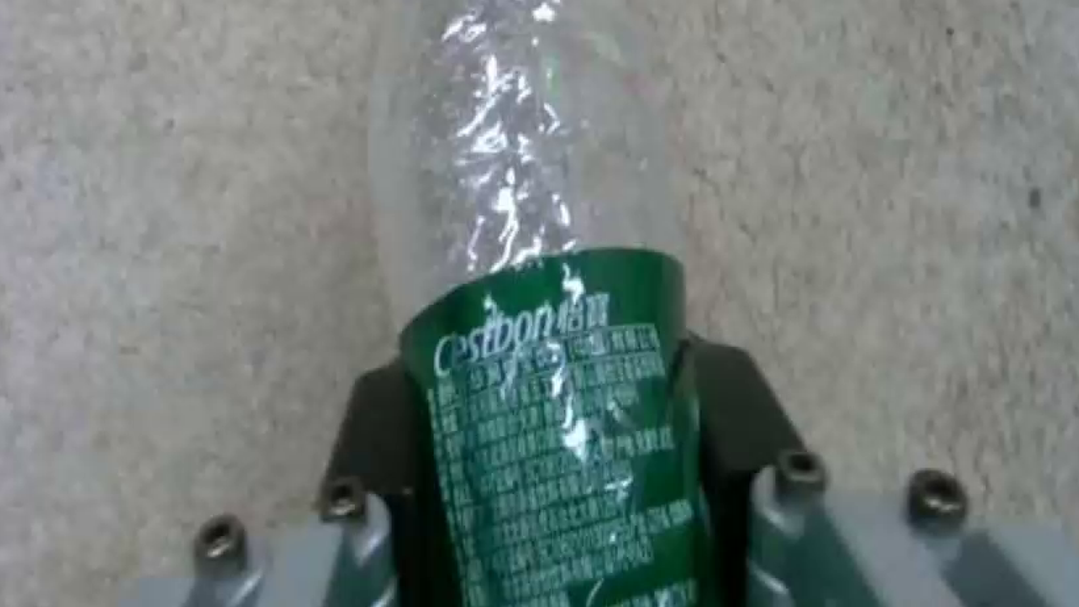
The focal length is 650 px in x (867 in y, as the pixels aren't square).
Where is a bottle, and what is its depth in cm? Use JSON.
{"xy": [528, 243], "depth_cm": 9.7}
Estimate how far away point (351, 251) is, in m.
0.14
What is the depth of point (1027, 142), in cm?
16.8
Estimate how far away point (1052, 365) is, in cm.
15.3
